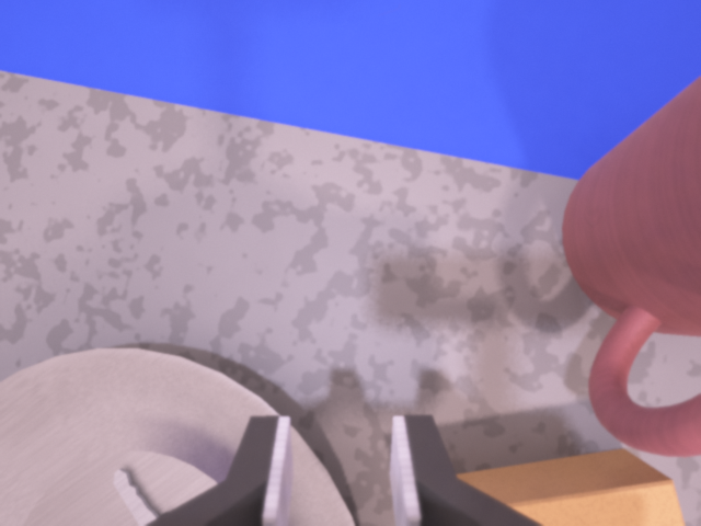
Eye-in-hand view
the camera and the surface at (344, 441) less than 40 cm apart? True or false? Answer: True.
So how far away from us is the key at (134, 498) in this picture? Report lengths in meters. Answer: About 0.180 m.
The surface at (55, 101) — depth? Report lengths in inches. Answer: About 8.3 in.
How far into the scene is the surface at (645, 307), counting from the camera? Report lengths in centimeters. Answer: About 13.8 cm.
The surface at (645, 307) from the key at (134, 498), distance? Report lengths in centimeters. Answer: About 19.0 cm.
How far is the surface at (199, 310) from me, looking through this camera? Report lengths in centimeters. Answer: About 19.1 cm.
